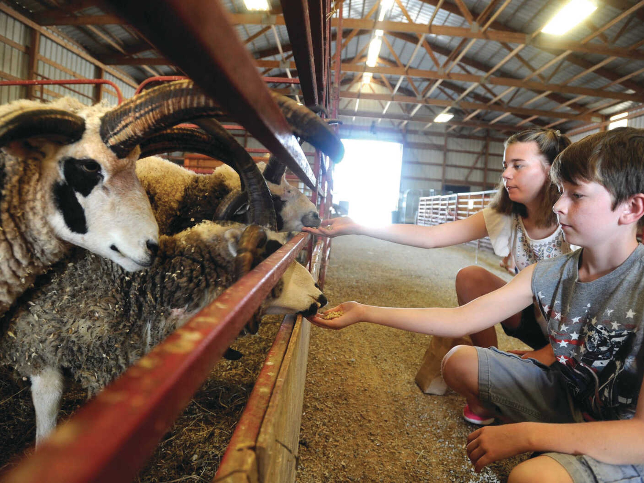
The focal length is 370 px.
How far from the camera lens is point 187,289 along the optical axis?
1.69m

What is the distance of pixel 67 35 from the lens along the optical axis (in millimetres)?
11564

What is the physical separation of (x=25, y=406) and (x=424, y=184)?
2136 centimetres

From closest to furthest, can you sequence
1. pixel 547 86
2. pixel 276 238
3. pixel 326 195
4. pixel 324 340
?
pixel 276 238
pixel 324 340
pixel 326 195
pixel 547 86

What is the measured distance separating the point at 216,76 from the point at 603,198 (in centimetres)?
124

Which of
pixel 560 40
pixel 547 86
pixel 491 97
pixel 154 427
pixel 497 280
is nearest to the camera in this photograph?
pixel 154 427

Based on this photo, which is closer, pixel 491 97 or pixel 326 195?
pixel 326 195

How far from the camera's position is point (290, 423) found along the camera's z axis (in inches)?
45.1

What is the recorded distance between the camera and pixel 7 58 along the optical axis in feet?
32.0

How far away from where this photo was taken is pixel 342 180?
2206 centimetres

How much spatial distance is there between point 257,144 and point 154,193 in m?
21.3

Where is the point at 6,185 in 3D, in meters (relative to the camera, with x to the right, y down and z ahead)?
(-1.17, -0.21, 1.32)

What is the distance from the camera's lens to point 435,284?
5.58 meters

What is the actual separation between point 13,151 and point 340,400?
1.96 m

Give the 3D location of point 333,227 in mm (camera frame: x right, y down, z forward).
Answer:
(70, -89, 2325)

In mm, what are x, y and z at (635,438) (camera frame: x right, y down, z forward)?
(820, 518, 987)

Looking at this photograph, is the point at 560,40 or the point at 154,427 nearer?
the point at 154,427

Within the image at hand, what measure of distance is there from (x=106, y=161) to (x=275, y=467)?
1.26m

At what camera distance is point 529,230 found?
2.17 metres

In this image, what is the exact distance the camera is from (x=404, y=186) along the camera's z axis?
21.5 meters

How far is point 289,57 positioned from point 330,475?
16600mm

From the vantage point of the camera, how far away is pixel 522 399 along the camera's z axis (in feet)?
4.88

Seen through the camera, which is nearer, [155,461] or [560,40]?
[155,461]
